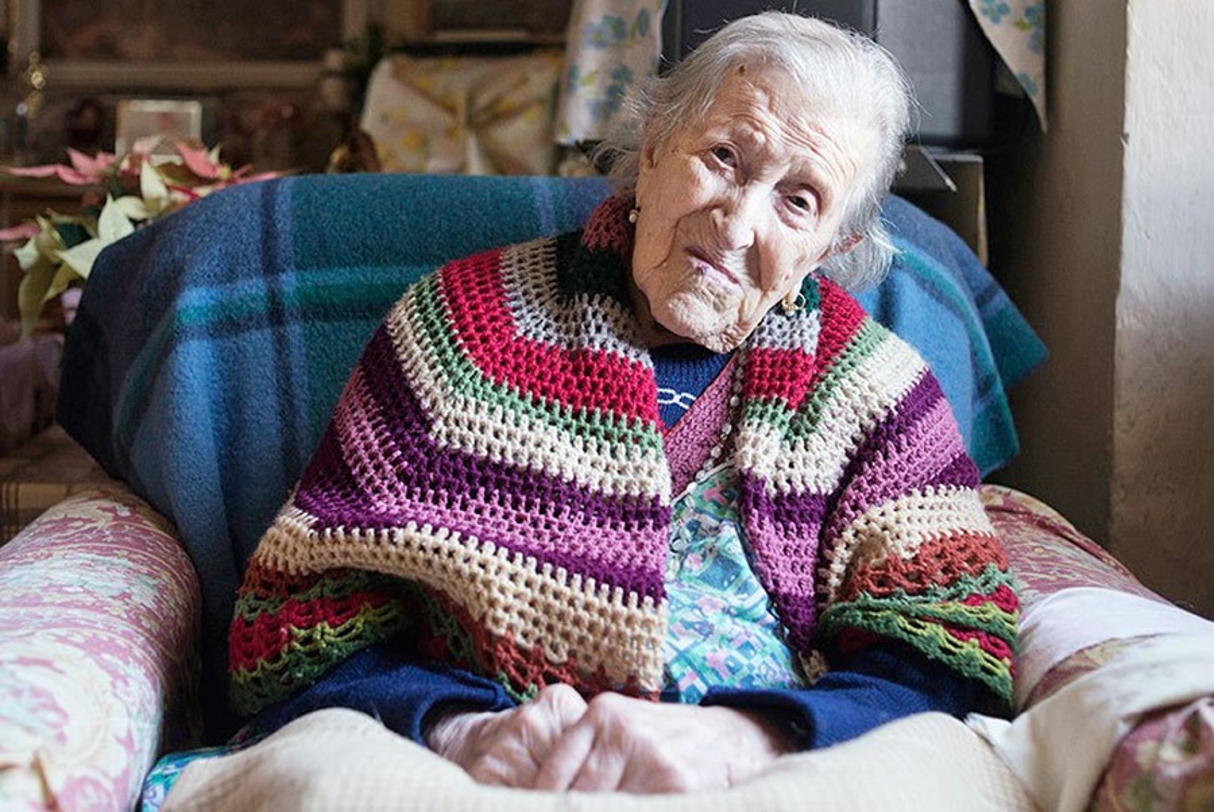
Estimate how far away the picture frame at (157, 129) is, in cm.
420.7
